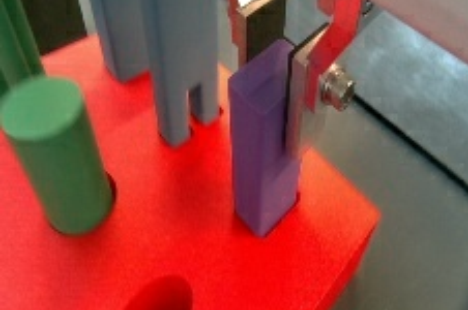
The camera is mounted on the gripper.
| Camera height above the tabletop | 19.2 centimetres |
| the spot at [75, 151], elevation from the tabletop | 8.7 centimetres |
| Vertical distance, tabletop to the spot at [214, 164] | 4.8 centimetres |
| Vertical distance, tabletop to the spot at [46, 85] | 9.8 centimetres |
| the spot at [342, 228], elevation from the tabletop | 4.8 centimetres |
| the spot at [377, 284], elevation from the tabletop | 0.0 centimetres |
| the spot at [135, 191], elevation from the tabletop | 4.9 centimetres |
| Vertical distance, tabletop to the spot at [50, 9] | 3.4 centimetres |
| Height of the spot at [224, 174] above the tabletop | 4.8 centimetres |
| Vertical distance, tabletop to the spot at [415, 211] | 0.0 centimetres |
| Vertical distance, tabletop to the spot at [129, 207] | 4.8 centimetres |
